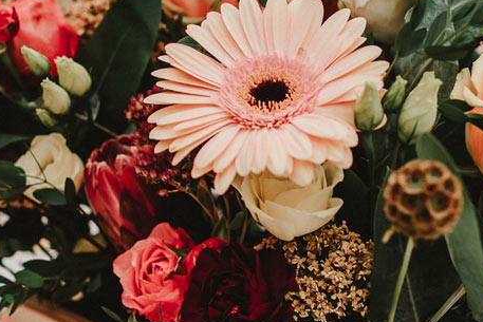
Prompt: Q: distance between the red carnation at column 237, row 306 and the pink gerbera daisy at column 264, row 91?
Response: My estimate is 9.7 centimeters.

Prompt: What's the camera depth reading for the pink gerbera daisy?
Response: It's about 38.1 centimeters away.

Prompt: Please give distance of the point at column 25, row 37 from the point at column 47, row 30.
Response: roughly 1.3 centimeters

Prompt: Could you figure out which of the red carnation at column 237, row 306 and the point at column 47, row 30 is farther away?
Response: the point at column 47, row 30

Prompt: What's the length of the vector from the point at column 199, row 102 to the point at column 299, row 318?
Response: Just about 10.7 centimeters.

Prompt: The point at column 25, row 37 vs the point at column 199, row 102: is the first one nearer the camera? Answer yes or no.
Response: No

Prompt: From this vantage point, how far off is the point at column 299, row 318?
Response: About 38.4 centimeters from the camera.

